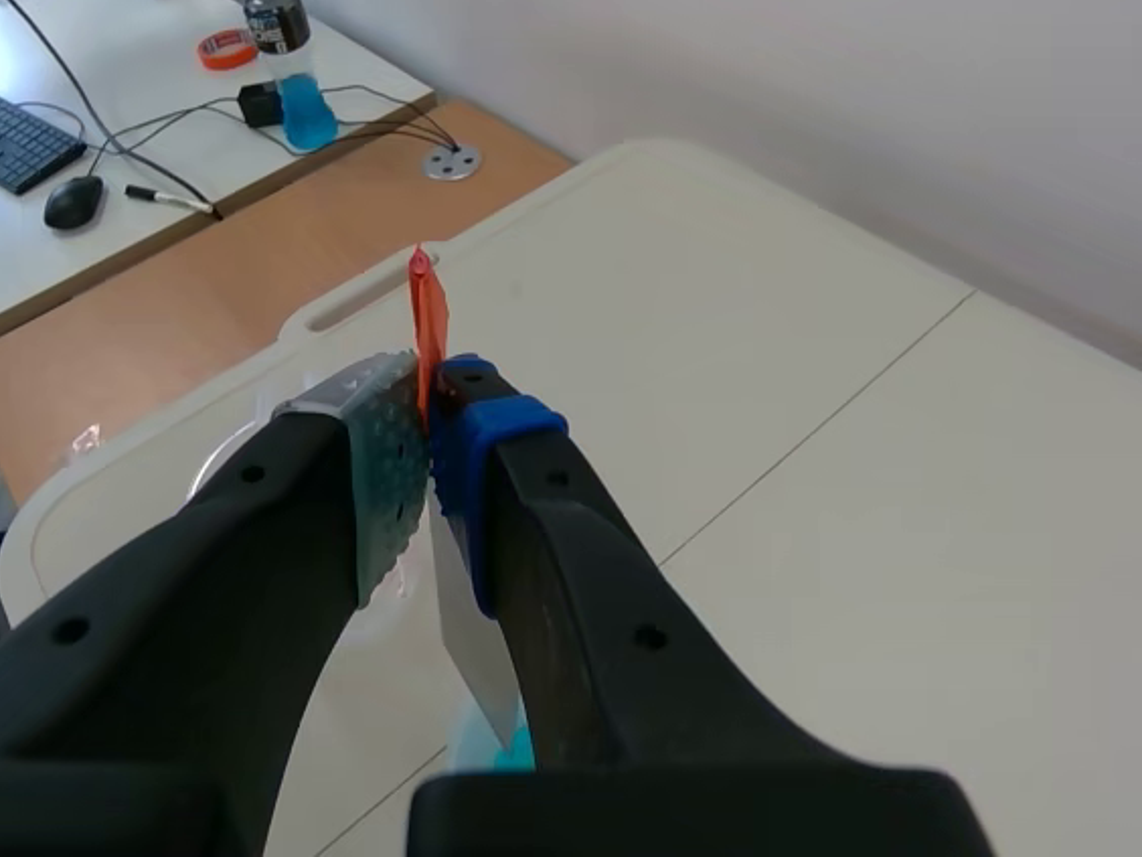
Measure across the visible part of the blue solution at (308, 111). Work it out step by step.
Actual size ≈ 9.0 cm
Endpoints: (304, 76), (313, 148)
Size in the image = sqrt((313 - 304)^2 + (148 - 76)^2) = 73 px
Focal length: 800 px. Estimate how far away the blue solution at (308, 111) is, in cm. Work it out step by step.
Distance from the camera = focal length * actual size / size in the image = 800 * 9.0 / 73 = 98.6 cm
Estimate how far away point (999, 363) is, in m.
0.448
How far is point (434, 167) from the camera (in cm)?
99.0
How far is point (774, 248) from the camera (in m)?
0.526
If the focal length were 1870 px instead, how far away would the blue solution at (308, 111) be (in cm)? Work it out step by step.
Distance from the camera = focal length * actual size / size in the image = 1870 * 9.0 / 73 = 230.5 cm
